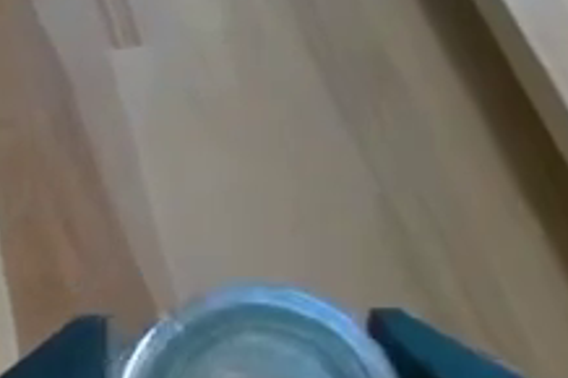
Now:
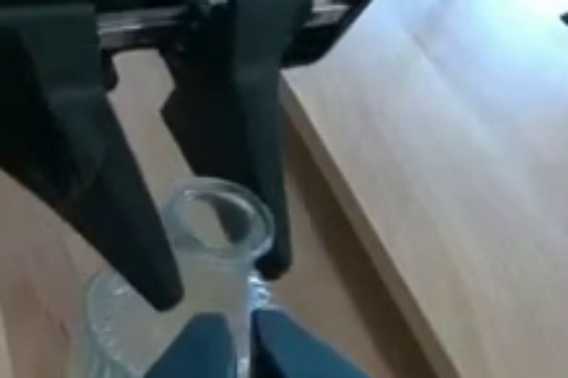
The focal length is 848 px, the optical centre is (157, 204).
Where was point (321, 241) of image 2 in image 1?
[495, 143]
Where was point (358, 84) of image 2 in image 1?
out of view
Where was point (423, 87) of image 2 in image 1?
out of view
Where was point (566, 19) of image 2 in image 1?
out of view
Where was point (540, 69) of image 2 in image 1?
out of view
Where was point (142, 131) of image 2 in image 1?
out of view
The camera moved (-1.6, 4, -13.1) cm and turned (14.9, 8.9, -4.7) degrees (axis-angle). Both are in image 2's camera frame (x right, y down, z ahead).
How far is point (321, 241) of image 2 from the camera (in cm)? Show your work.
Match in image 1: (495, 143)
Lens distortion: small
With the camera's turn undone = (495, 143) rotated by (-14.9, -8.9, 4.7) degrees = (349, 385)
Shift in y = 385 − 241 = 144 px
Pixels from centre = 385 − 204 = 181 px
Depth = (focal length × move down − pixels from centre × move ahead) / shift = (848 × 4 − 181 × (-13.1)) / 144 = (3392 − (-2371.1)) / 144 = 5763.1 / 144 = 40.0 cm
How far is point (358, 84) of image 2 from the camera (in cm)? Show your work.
Match in image 1: out of view, so can't triangulate
Depth by eye ≈ 41.5 cm
